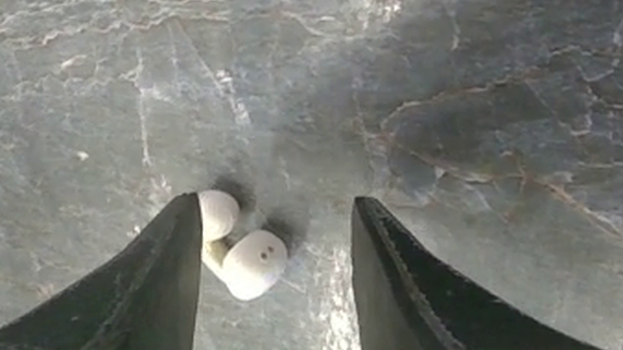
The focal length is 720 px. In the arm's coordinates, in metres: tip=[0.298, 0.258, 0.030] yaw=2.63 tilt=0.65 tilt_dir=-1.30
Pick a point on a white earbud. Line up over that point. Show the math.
White earbud: pixel (255, 262)
Going straight down, the gripper lands at: (312, 176)
Gap right in the picture: about -0.011 m
Gap up in the picture: about -0.022 m
Picture right, in the arm's axes = (cos(yaw), sin(yaw)) = (cos(2.63), sin(2.63)) = (-0.872, 0.490)
Picture up, in the arm's axes = (-sin(yaw), cos(yaw)) = (-0.490, -0.872)
Move = gap right * picture right + gap up * picture up = -0.011 * (-0.872, 0.490) + (-0.022) * (-0.490, -0.872) = (0.020, 0.014) m
New position = tip + move = (0.298, 0.258) + (0.020, 0.014) = (0.318, 0.272) m
Length of the move = sqrt(0.020^2 + 0.014^2) = 0.024 m
Lined up before the move (within 0.02 m)? 0.024 >= 0.02, so no
